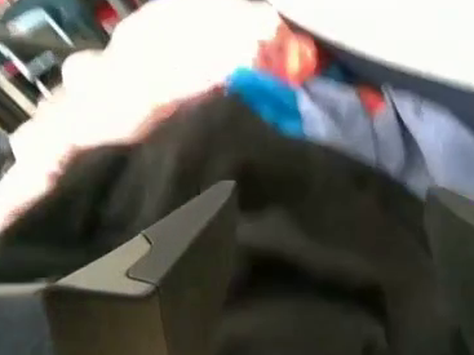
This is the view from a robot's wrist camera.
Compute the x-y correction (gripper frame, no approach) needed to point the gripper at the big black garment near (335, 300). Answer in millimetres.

right 4 and down 57

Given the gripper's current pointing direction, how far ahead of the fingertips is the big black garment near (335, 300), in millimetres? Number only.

27

